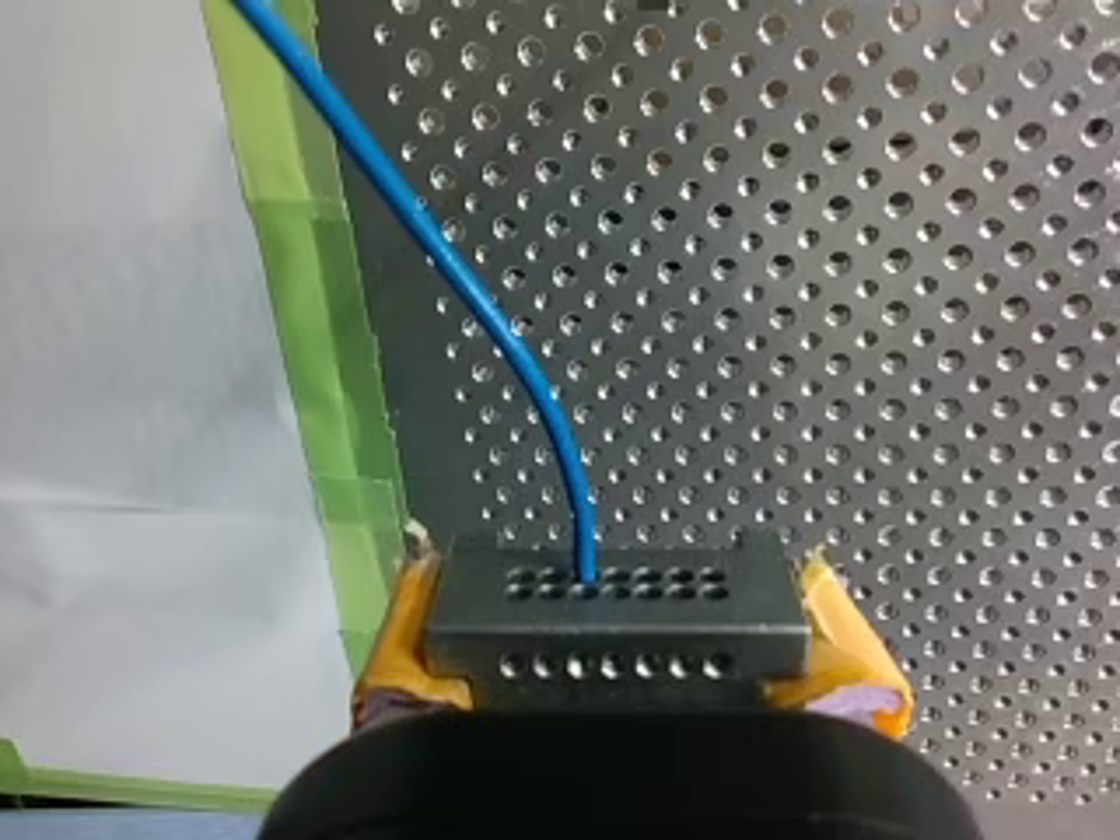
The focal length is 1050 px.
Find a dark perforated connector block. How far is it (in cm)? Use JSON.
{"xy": [659, 638], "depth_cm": 12.0}
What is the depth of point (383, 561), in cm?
49.2
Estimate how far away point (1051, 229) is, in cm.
35.8
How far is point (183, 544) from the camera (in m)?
0.520
